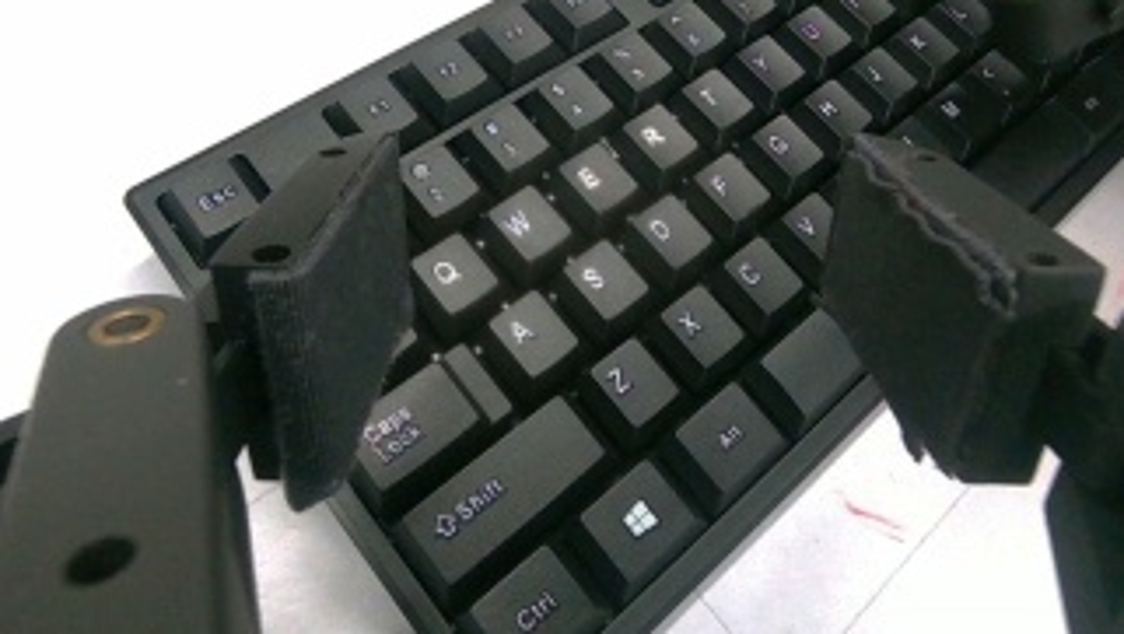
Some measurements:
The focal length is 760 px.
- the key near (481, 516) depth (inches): 5
